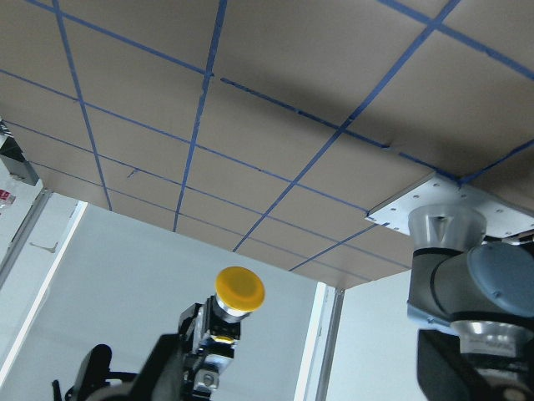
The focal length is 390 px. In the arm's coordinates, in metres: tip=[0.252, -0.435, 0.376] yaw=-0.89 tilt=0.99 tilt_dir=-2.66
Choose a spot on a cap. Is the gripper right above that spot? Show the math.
Cap: at (239, 287)
Going straight down, the gripper lands: above the image
Error right in the image: about -0.055 m
Error up in the image: about -0.154 m
Image right, in the arm's axes = (cos(yaw), sin(yaw)) = (cos(-0.89), sin(-0.89)) = (0.629, -0.777)
Image up, in the arm's axes = (-sin(yaw), cos(yaw)) = (0.777, 0.629)
Move = error right * image right + error up * image up = -0.055 * (0.629, -0.777) + (-0.154) * (0.777, 0.629) = (-0.154, -0.054) m
Target = tip + move = (0.252, -0.435) + (-0.154, -0.054) = (0.098, -0.489) m
Length of the move = sqrt((-0.154)^2 + (-0.054)^2) = 0.163 m
Lined up (within 0.02 m)? 0.163 >= 0.02, so no
